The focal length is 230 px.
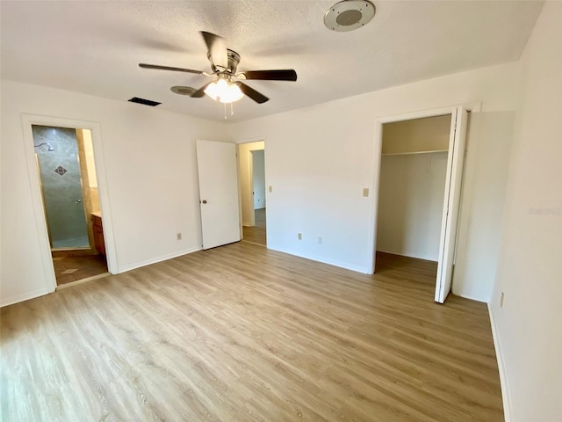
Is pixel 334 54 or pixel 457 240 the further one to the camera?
pixel 457 240

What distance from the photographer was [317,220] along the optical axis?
3682 millimetres

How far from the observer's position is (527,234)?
1.37 m

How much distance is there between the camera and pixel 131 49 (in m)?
1.87

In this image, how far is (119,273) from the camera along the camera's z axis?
3342 millimetres

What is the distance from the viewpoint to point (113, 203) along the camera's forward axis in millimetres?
3275

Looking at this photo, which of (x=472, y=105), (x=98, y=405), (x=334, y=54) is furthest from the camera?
(x=472, y=105)

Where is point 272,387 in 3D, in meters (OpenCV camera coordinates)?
(-0.06, 1.18, 1.56)

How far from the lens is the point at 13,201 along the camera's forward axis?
2.55m

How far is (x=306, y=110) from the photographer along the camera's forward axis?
3.53m

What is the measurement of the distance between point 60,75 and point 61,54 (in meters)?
0.55

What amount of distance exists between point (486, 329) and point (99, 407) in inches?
119

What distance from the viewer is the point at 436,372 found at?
164cm

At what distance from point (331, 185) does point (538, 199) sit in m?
2.31

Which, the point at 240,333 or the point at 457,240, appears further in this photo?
the point at 457,240

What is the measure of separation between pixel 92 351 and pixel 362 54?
3327mm

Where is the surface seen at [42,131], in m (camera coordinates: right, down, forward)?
(-3.77, -1.26, 3.68)

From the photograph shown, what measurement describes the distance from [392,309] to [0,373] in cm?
328

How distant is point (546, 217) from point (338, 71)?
1987 millimetres

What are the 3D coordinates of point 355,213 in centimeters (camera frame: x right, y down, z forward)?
(104, 3, 326)

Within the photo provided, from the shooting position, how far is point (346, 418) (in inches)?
53.2

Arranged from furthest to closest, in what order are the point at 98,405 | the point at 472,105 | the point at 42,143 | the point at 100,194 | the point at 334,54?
the point at 42,143
the point at 100,194
the point at 472,105
the point at 334,54
the point at 98,405

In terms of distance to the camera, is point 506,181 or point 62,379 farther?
point 506,181
